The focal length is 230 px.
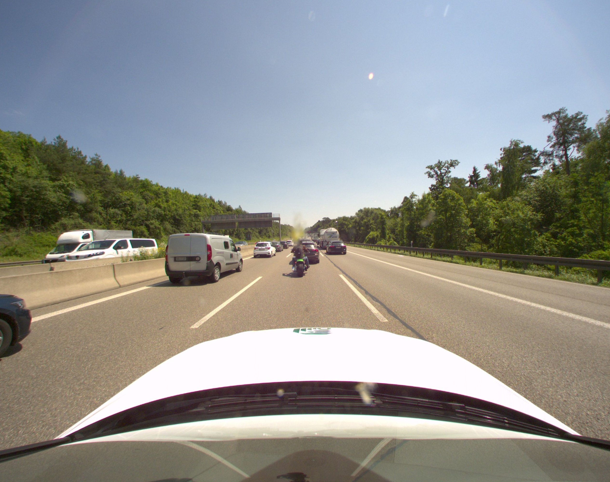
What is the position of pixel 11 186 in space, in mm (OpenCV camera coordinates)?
(-36273, -6691, 29459)

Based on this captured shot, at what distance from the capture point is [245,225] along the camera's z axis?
214 feet

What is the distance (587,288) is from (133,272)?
14.9m

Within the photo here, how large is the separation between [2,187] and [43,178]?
837 cm

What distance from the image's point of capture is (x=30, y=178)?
33.1 m

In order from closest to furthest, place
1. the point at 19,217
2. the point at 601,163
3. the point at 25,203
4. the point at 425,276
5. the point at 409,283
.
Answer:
1. the point at 409,283
2. the point at 425,276
3. the point at 601,163
4. the point at 25,203
5. the point at 19,217

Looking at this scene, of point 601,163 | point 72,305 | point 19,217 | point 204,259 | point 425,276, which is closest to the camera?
point 72,305

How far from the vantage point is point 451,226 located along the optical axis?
33.5m

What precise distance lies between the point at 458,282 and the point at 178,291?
30.5ft

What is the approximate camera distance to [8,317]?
3.28 meters

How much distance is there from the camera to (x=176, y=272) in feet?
27.6

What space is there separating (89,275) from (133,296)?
5.65 ft

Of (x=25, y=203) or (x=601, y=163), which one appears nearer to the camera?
(x=601, y=163)

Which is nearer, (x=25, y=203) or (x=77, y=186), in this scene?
(x=25, y=203)

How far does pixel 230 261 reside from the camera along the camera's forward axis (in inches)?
415

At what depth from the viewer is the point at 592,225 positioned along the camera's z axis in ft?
58.8

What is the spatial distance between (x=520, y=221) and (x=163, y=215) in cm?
6531

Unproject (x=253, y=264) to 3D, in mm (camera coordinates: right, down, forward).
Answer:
(-3507, 1568, 16154)

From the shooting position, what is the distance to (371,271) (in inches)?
442

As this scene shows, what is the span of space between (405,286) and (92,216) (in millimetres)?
53897

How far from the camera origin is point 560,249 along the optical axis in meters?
18.9

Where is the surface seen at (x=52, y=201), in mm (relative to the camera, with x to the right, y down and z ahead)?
(-33675, -5217, 31700)

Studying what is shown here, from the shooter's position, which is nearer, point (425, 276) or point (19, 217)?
point (425, 276)
